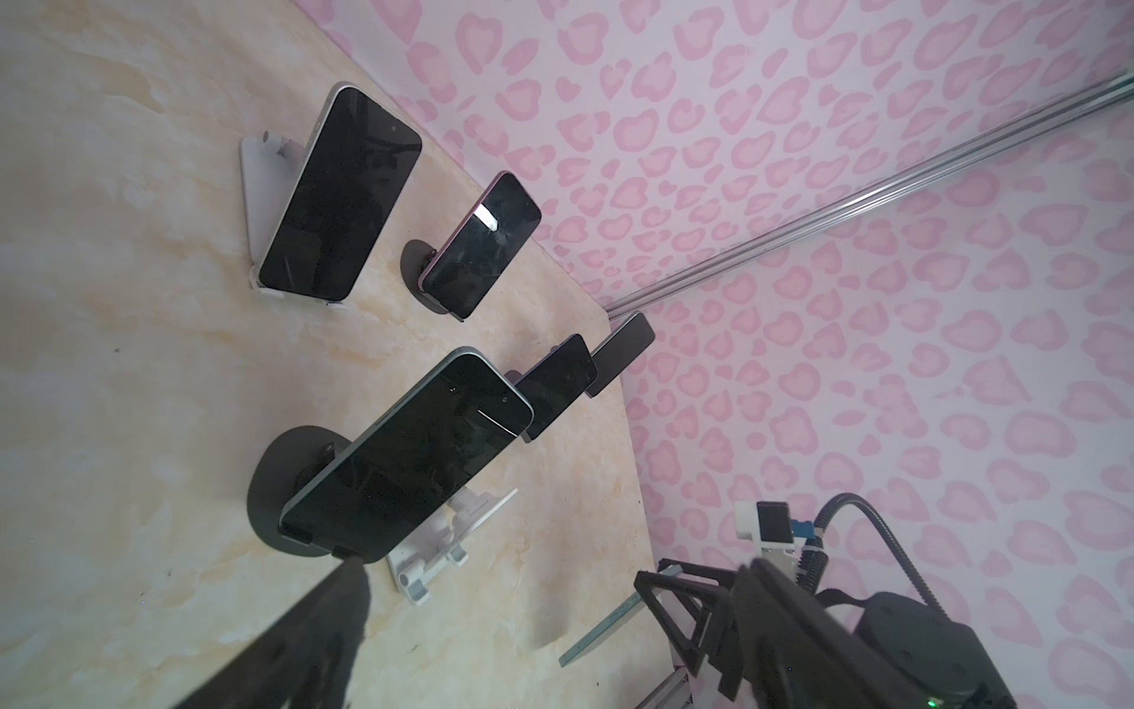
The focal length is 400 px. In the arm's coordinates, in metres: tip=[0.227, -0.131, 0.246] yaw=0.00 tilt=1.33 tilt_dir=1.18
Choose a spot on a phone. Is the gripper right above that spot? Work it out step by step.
Phone: at (462, 412)
Where the gripper would land: (138, 639)
Offset right in the image ≈ 0.057 m
Offset up in the image ≈ 0.101 m
Image right, in the arm's axes = (cos(yaw), sin(yaw)) = (cos(0.00), sin(0.00)) = (1.000, 0.000)
Image up, in the arm's axes = (-sin(yaw), cos(yaw)) = (0.000, 1.000)
Move = offset right × image right + offset up × image up = 0.057 × (1.000, 0.000) + 0.101 × (0.000, 1.000) = (0.057, 0.101) m
New position = tip + move = (0.227, -0.131) + (0.057, 0.101) = (0.284, -0.030) m
Length of the move = √(0.057² + 0.101²) = 0.116 m
Lined up (within 0.02 m)? 0.116 ≥ 0.02, so no
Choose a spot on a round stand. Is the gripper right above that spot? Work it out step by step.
Round stand: at (297, 446)
Where the gripper would land: (138, 639)
Offset right in the image ≈ 0.037 m
Offset up in the image ≈ 0.110 m
Image right, in the arm's axes = (cos(yaw), sin(yaw)) = (cos(0.00), sin(0.00)) = (1.000, 0.000)
Image up, in the arm's axes = (-sin(yaw), cos(yaw)) = (0.000, 1.000)
Move = offset right × image right + offset up × image up = 0.037 × (1.000, 0.000) + 0.110 × (0.000, 1.000) = (0.037, 0.110) m
New position = tip + move = (0.227, -0.131) + (0.037, 0.110) = (0.264, -0.021) m
Length of the move = √(0.037² + 0.110²) = 0.116 m
Lined up (within 0.02 m)? 0.116 ≥ 0.02, so no
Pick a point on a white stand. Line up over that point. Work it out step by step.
White stand: at (411, 562)
Where the gripper would land: (138, 639)
Offset right in the image ≈ 0.150 m
Offset up in the image ≈ 0.056 m
Image right, in the arm's axes = (cos(yaw), sin(yaw)) = (cos(0.00), sin(0.00)) = (1.000, 0.000)
Image up, in the arm's axes = (-sin(yaw), cos(yaw)) = (0.000, 1.000)
Move = offset right × image right + offset up × image up = 0.150 × (1.000, 0.000) + 0.056 × (0.000, 1.000) = (0.150, 0.056) m
New position = tip + move = (0.227, -0.131) + (0.150, 0.056) = (0.377, -0.075) m
Length of the move = √(0.150² + 0.056²) = 0.160 m
Lined up already (within 0.02 m)? 0.160 ≥ 0.02, so no
